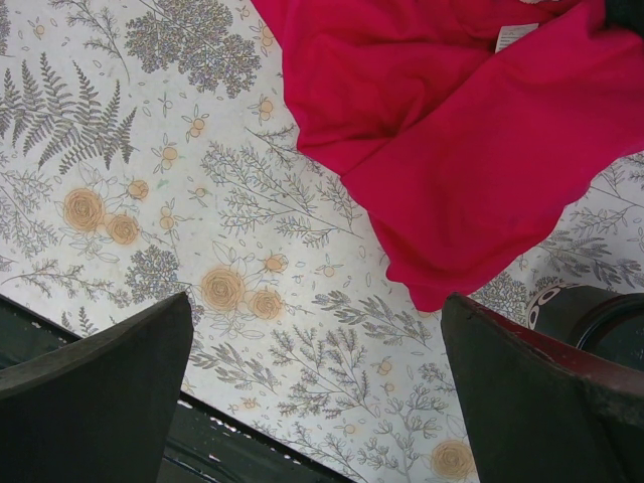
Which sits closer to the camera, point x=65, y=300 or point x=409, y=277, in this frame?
Point x=409, y=277 is in front.
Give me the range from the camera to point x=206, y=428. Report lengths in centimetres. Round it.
Point x=206, y=428 sits about 41 centimeters away.
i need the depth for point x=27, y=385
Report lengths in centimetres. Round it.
Somewhere near 7 centimeters.
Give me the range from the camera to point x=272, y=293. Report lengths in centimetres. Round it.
39 centimeters.
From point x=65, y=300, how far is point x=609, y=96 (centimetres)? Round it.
About 48 centimeters, straight-line.
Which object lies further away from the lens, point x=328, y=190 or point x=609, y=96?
Point x=328, y=190 is further.
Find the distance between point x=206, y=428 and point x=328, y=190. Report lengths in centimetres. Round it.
Looks like 25 centimeters.
